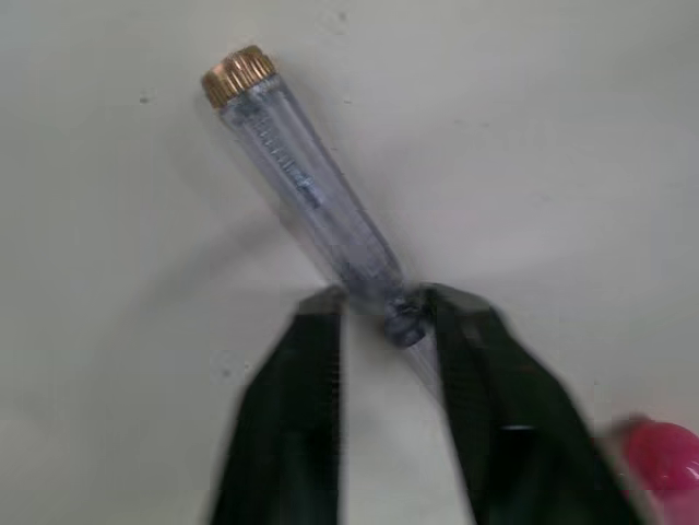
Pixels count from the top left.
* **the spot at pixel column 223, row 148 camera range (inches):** 3.4
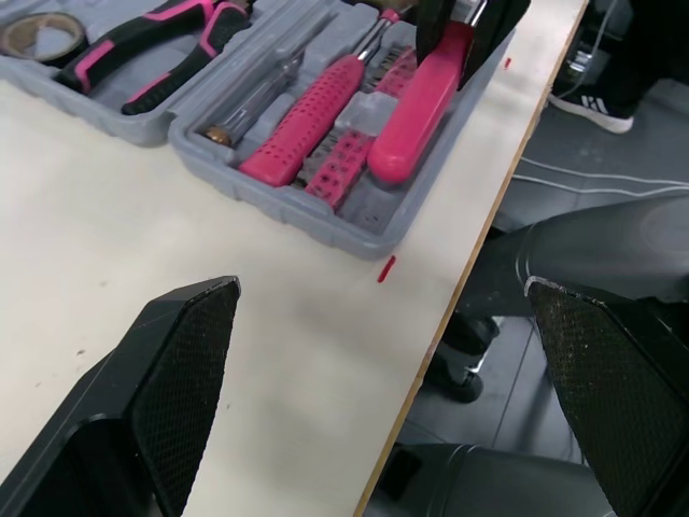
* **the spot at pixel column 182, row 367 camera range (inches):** 2.7
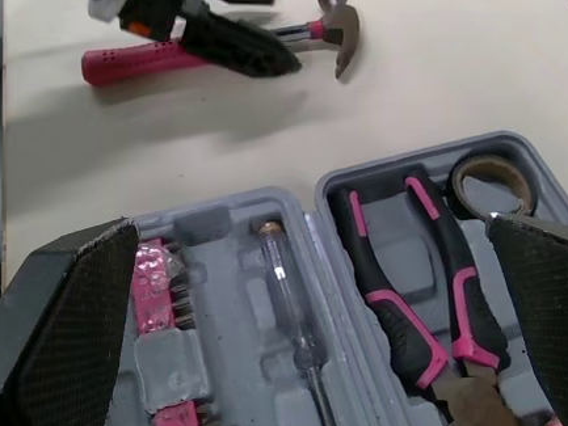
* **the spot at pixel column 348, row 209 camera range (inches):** 10.1
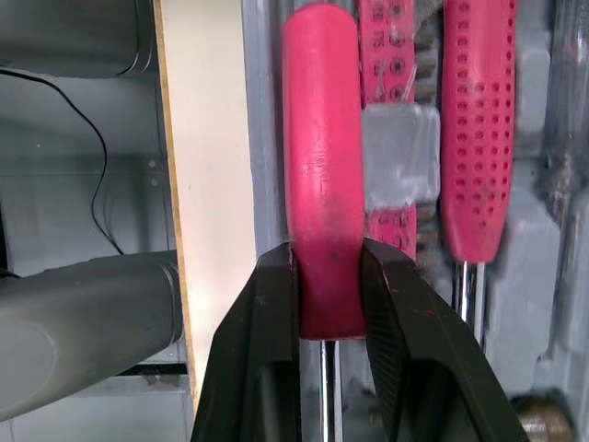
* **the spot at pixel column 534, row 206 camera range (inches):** 4.7
